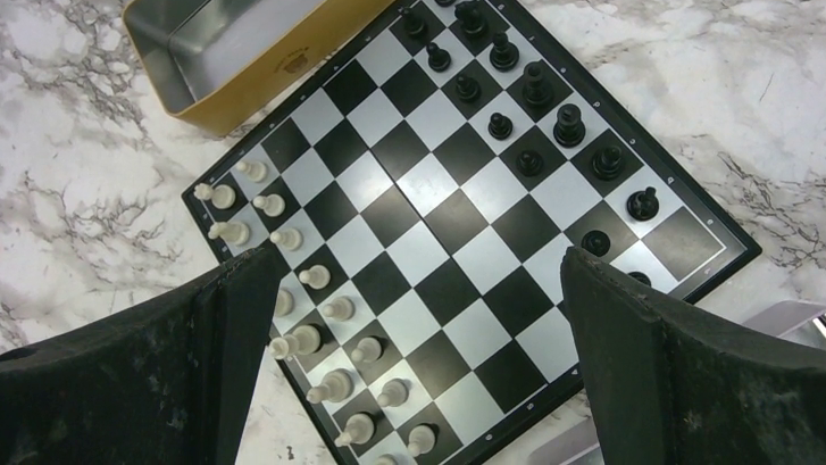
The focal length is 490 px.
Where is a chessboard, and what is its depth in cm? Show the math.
Position in the image: (453, 158)
Edge pixels: (291, 383), (611, 96)
Apparent size = √((611 - 291)² + (383 - 96)²) = 430 px
Physical size ≈ 28.3 cm
Distance from the camera = focal length × physical size / apparent size = 490 × 28.3 / 430 = 32.2 cm
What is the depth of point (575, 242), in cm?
29.8
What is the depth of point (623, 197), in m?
0.295
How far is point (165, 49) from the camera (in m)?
0.418
